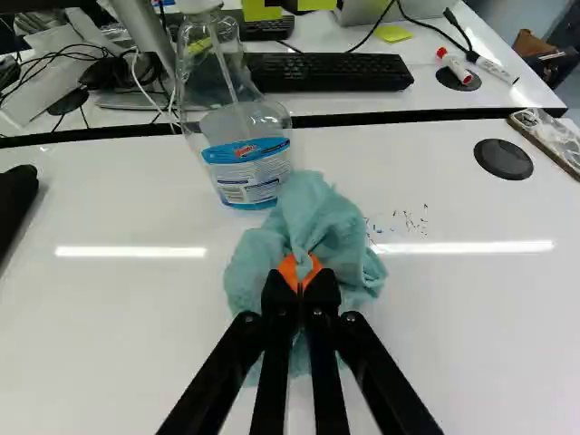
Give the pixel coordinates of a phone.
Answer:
(548, 140)

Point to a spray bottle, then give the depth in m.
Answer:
(246, 154), 0.223 m

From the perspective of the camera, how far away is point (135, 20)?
30.7 centimetres

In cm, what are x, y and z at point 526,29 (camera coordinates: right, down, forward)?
(163.8, -140.9, 144.6)

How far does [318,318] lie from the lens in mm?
124

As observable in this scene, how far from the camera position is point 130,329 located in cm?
24.2

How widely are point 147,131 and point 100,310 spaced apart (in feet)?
1.047

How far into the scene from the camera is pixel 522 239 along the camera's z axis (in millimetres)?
279

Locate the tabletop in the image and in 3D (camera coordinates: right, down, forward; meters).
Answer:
(471, 317), at (0.194, 0.103, 0.238)

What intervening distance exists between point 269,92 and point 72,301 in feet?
1.506

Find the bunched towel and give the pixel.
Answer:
(326, 222)

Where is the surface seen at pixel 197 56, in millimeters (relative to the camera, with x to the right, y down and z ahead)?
(-76, -126, 160)

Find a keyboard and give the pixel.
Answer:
(326, 72)

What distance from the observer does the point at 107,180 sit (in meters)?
0.346

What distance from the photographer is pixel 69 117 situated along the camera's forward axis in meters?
0.418

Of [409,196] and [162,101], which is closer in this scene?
[409,196]

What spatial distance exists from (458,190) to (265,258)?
0.315 meters

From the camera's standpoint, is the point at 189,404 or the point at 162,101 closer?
the point at 189,404

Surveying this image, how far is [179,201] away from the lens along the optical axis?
1.060 ft

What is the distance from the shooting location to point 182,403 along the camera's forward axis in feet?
0.271

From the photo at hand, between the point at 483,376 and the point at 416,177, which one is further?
the point at 416,177

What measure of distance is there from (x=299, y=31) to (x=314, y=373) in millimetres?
737

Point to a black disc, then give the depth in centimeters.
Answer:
[503, 159], 34.1 centimeters
